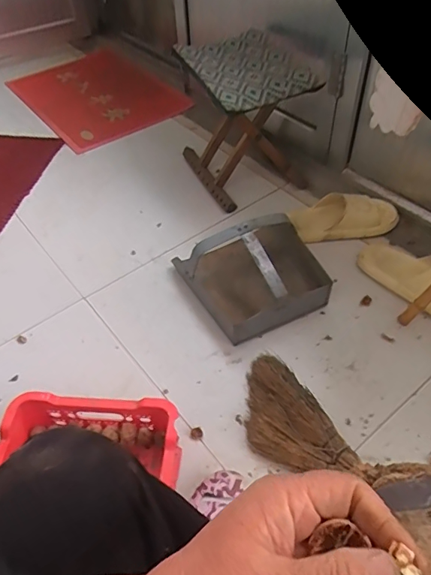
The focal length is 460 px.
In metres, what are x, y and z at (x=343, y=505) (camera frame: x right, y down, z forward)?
(0.063, 0.108, 0.225)

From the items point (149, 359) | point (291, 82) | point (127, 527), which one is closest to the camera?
point (127, 527)

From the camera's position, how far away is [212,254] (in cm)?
107.5

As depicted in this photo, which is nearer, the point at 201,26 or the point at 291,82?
the point at 291,82

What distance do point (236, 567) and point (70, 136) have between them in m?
1.460

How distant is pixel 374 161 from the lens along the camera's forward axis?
1148 millimetres

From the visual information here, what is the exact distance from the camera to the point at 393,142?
1.080 meters

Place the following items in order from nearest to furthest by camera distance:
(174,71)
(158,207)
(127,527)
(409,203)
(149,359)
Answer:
(127,527), (149,359), (409,203), (158,207), (174,71)

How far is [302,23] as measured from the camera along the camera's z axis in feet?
3.619

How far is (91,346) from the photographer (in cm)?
91.3

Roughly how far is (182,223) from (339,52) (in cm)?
54.0

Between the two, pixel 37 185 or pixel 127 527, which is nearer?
pixel 127 527

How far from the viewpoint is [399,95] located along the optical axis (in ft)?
2.312

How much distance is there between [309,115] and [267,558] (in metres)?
1.180

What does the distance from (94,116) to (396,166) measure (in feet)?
3.295

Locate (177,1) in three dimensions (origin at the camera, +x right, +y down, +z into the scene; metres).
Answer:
(-0.116, -0.878, 1.397)

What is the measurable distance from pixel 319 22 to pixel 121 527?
112.1 cm

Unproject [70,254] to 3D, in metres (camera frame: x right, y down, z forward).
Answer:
(-0.334, -0.077, 1.047)

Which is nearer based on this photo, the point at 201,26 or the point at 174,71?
the point at 201,26

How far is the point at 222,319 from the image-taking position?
0.960 m

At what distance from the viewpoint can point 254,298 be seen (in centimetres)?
99.5

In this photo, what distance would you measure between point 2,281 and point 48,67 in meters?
1.198

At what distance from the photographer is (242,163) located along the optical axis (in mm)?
1262
